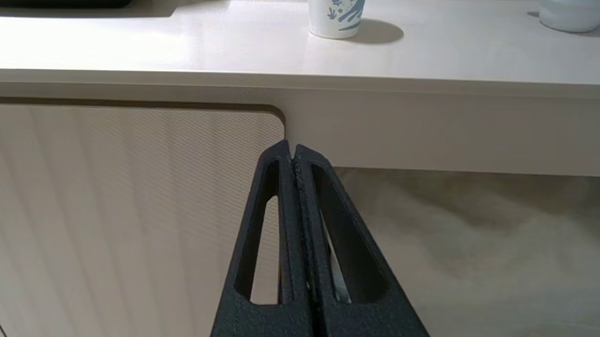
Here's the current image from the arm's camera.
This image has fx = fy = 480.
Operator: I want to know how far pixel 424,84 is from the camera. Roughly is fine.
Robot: 0.45 meters, roughly.
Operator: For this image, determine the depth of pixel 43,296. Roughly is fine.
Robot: Close to 0.62 meters.
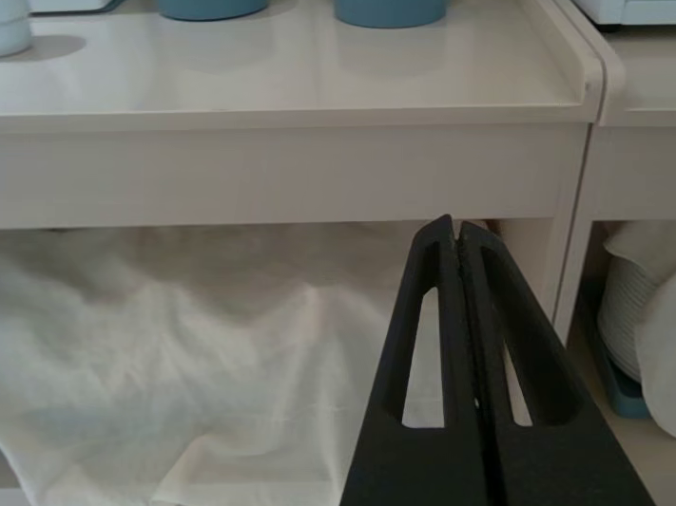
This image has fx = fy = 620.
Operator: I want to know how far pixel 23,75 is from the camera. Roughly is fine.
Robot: 0.56 meters, roughly.
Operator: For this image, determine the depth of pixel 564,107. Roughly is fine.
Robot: Close to 0.45 meters.
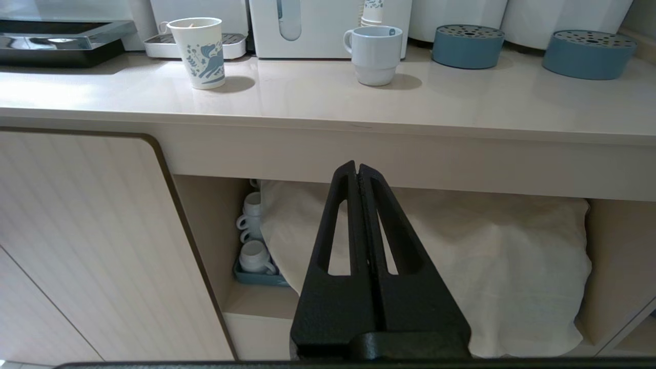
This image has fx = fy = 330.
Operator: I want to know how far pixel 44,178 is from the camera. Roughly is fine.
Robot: 0.54 meters, roughly.
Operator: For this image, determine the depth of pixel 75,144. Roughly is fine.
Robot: Close to 0.49 meters.
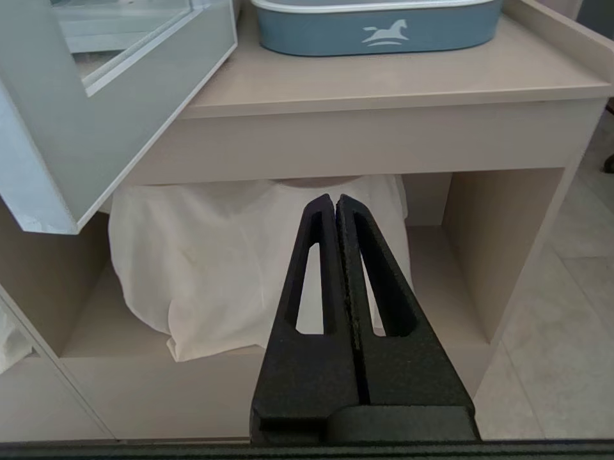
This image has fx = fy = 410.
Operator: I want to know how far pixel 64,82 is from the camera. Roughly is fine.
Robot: 0.24 meters, roughly.
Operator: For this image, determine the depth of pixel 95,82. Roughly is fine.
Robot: Close to 0.27 meters.
